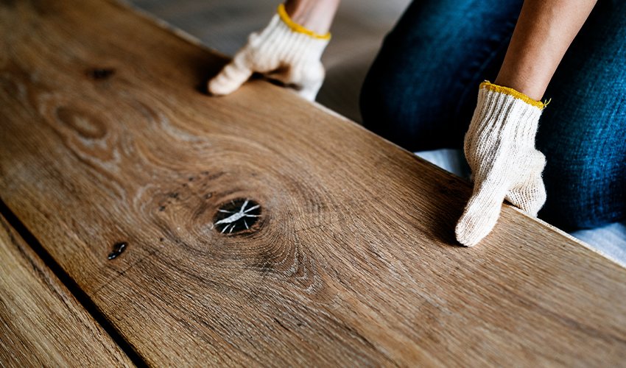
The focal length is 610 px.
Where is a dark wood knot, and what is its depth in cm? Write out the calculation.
Position in the image: (237, 216)
Opposite edges: (213, 224), (260, 208)
Apparent size = √((260 − 213)² + (224 − 208)²) = 50 px
True size ≈ 5.4 cm
Distance = focal length × true size / apparent size = 610 × 5.4 / 50 = 65.9 cm
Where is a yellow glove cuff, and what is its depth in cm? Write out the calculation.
Position in the image: (512, 93)
Opposite edges: (480, 83), (546, 105)
Apparent size = √((546 − 480)² + (105 − 83)²) = 70 px
True size ≈ 7.4 cm
Distance = focal length × true size / apparent size = 610 × 7.4 / 70 = 64.5 cm
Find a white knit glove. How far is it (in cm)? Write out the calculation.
Position in the image: (501, 160)
Opposite edges: (479, 241), (512, 89)
Apparent size = √((512 − 479)² + (241 − 89)²) = 156 px
True size ≈ 16.3 cm
Distance = focal length × true size / apparent size = 610 × 16.3 / 156 = 63.7 cm
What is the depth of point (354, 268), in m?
0.60
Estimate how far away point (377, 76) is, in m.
0.90
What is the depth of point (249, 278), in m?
0.61
